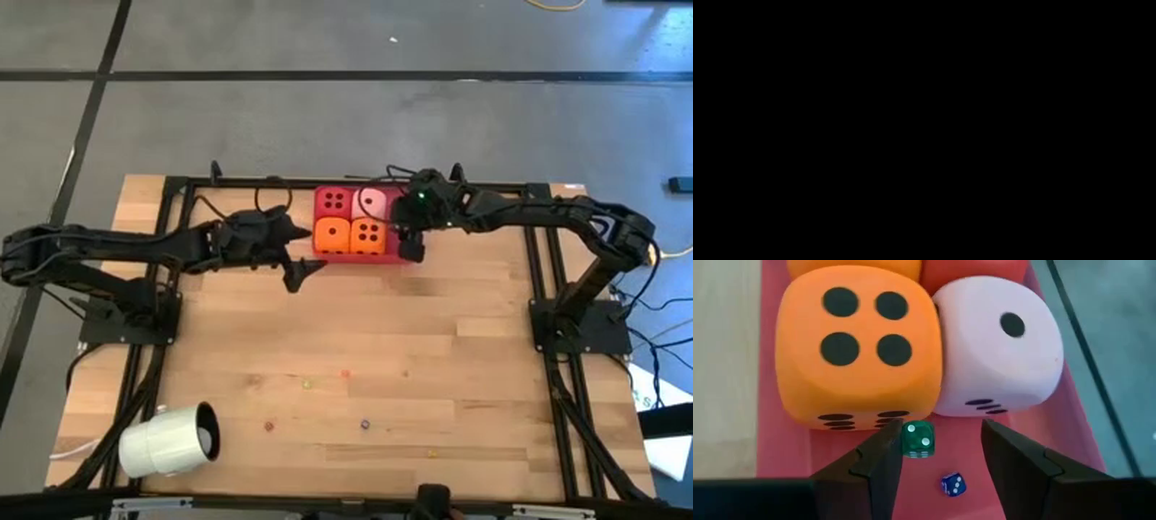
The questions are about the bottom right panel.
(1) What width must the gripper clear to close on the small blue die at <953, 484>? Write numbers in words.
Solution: two centimetres
